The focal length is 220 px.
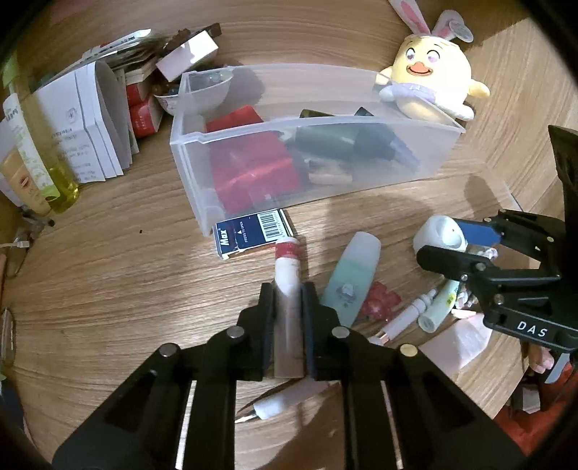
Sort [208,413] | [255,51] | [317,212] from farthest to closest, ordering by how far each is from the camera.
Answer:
[255,51]
[317,212]
[208,413]

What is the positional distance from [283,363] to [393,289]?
0.089 m

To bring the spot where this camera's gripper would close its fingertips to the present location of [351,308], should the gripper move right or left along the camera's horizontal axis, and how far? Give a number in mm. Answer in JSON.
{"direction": "right", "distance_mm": 35}

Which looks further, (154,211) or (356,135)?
(154,211)

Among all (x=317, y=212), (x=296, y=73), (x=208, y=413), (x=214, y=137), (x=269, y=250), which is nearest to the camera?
(x=208, y=413)

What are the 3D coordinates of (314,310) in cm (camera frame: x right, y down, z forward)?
(1.1, 3.4, 9.5)

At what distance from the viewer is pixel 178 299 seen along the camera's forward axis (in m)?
0.123

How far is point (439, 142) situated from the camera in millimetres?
163

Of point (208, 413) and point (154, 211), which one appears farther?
point (154, 211)

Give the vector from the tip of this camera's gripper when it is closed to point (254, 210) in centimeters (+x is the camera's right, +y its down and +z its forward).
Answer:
(-2.4, -5.1, 2.8)

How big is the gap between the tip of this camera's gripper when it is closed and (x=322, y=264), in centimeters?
3.1

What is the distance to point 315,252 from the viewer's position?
5.91 inches

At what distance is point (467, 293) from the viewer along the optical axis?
0.366ft

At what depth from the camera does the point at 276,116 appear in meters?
0.254

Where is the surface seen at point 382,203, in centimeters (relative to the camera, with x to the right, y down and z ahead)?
(8.3, -2.6, 18.3)

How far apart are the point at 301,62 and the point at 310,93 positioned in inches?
4.57

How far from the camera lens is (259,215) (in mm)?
156

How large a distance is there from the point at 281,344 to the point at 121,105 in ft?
0.863

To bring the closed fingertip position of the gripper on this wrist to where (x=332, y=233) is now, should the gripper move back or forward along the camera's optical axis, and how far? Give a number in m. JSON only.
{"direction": "forward", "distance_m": 0.030}

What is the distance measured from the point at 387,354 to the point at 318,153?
0.378 feet

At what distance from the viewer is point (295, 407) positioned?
0.301ft

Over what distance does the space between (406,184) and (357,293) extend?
143 mm

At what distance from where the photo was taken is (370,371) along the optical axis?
0.056 m

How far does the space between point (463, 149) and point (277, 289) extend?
40.5 centimetres

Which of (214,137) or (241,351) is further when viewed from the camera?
(214,137)

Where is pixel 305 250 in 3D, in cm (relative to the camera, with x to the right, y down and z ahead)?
(1.2, 1.1, 15.0)

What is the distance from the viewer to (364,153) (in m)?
0.146
